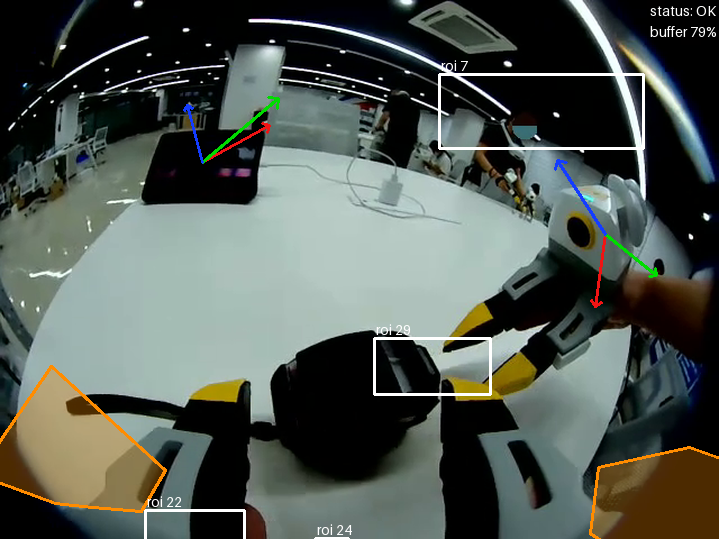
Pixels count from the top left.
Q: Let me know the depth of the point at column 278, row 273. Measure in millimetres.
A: It's 258 mm away.
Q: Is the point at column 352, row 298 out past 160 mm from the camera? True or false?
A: true
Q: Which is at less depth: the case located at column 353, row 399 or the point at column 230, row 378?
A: The case located at column 353, row 399 is the nearer one.
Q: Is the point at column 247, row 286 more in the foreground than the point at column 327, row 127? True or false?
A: true
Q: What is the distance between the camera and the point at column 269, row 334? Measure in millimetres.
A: The point at column 269, row 334 sits about 192 mm away.
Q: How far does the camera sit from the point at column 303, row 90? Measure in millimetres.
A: 4495 mm from the camera.
